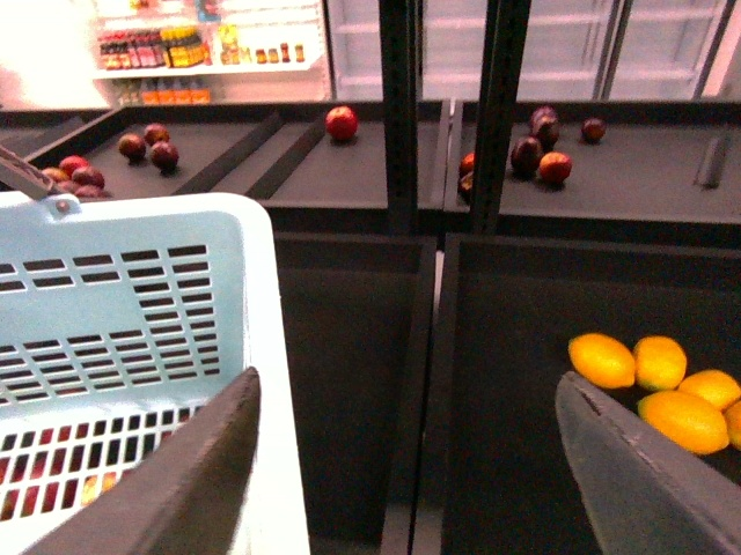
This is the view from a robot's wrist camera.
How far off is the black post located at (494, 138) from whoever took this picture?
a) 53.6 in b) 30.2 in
b
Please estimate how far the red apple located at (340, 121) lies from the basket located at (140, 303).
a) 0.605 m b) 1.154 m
b
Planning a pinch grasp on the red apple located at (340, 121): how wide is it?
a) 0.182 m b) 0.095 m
b
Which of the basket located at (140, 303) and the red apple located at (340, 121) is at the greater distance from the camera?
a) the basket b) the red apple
b
